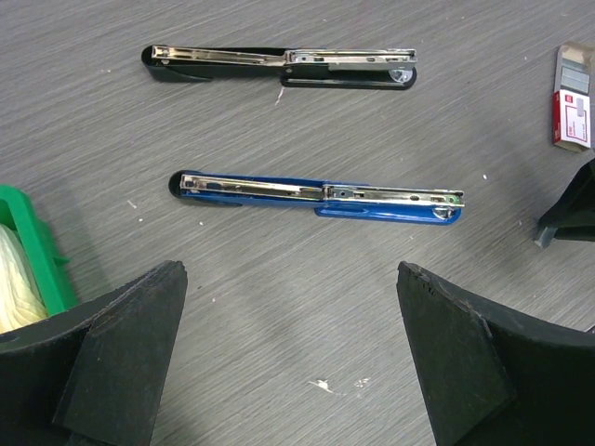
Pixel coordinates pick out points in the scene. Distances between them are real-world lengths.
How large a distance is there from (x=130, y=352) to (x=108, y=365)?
12 millimetres

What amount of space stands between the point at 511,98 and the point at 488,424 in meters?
0.448

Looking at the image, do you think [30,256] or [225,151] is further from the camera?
[225,151]

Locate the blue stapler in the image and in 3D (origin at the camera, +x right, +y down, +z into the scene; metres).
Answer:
(316, 193), at (0.017, -0.029, 0.344)

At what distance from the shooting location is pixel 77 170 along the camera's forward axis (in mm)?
342

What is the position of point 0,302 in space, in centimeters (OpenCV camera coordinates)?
(-20.3, 5.3, 24.6)

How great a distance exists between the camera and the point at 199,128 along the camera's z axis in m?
0.367

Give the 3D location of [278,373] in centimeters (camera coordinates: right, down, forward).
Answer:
(-1.8, 13.3, 32.6)

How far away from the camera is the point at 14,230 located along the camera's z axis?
292mm

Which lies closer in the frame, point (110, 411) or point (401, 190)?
point (110, 411)

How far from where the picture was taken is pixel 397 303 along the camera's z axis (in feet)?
1.162

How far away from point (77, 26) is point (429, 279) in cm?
43.6

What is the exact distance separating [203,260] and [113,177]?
117mm

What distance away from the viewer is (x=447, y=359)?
0.101 m

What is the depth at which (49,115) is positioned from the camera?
350mm

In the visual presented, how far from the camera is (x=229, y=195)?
1.094 feet

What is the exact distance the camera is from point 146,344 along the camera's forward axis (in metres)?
0.109
